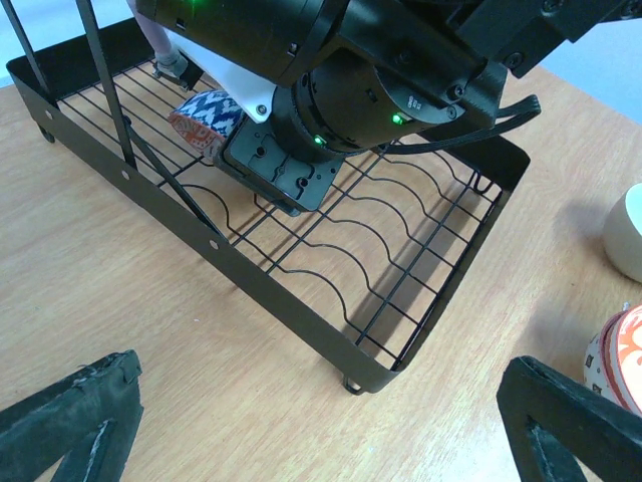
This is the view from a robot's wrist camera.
Prompt: How far left or right should I steer the arm to line up with the rack at column 362, row 273, in cm?
Response: 3.6 cm to the right

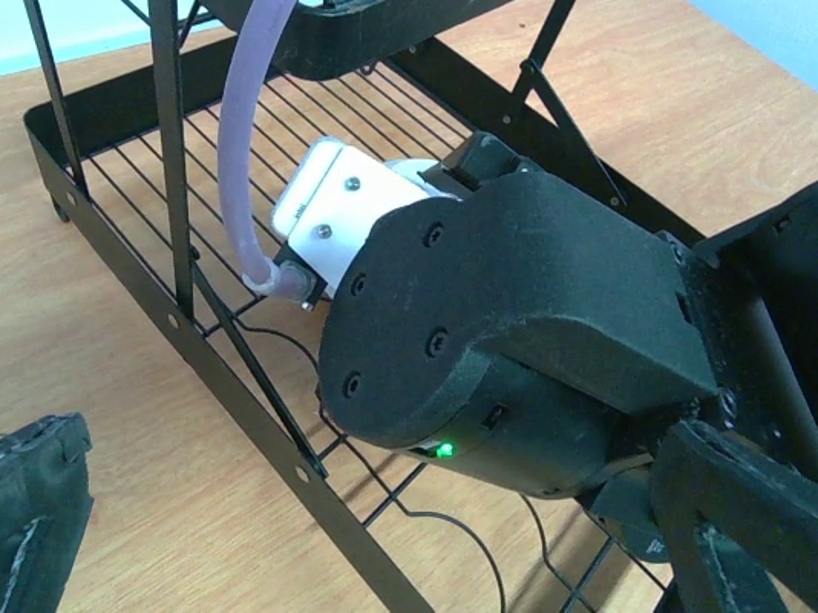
Prompt: How far left or right should I steer the arm to line up with the dish rack at column 121, row 183, in cm?
Response: 17.1 cm to the left

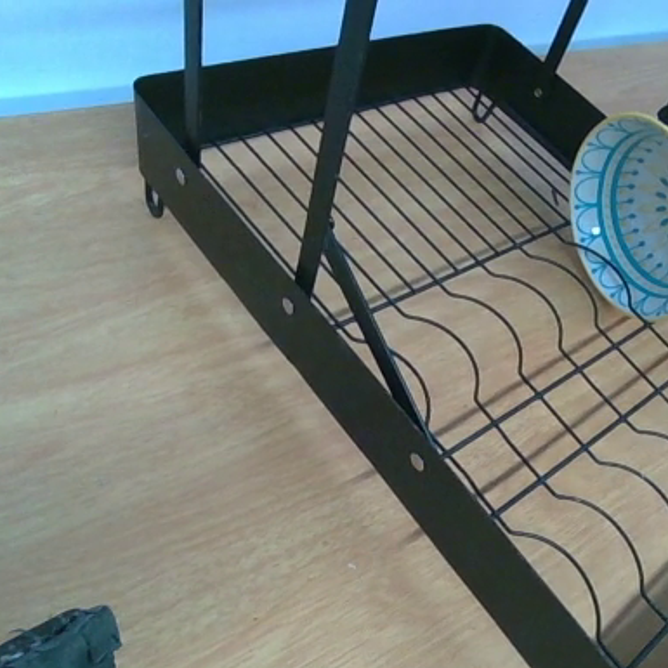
Prompt: How far left or right should I steer the arm to line up with the yellow-dotted bowl at column 653, row 203, in cm?
Response: 13.6 cm to the right

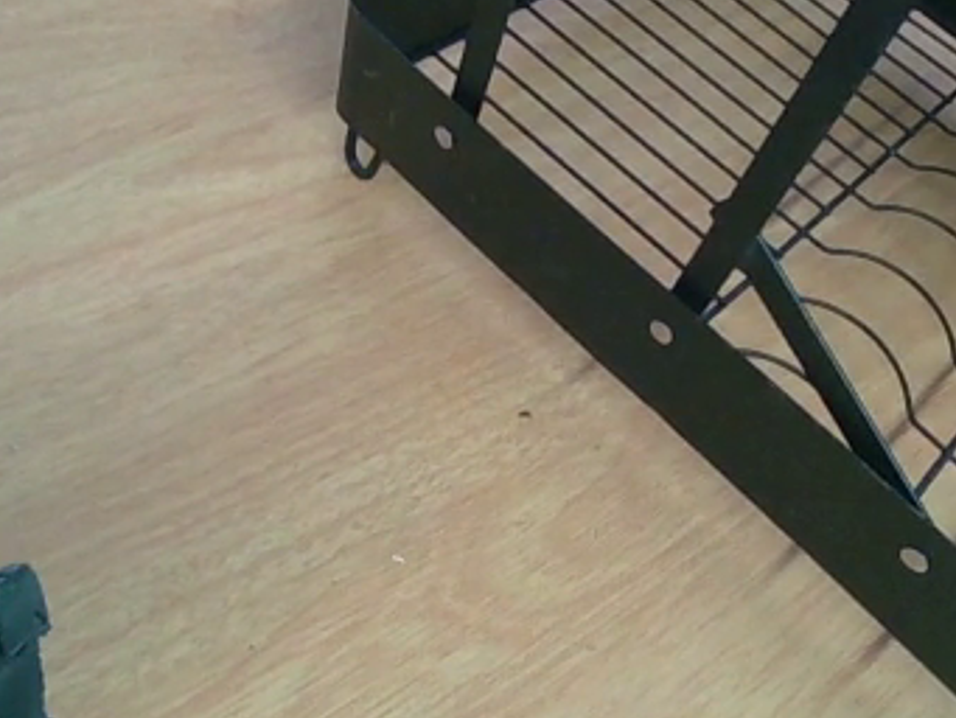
Prompt: How far left or right should I steer the arm to line up with the dish rack at column 691, row 91, in cm?
Response: 5.3 cm to the right

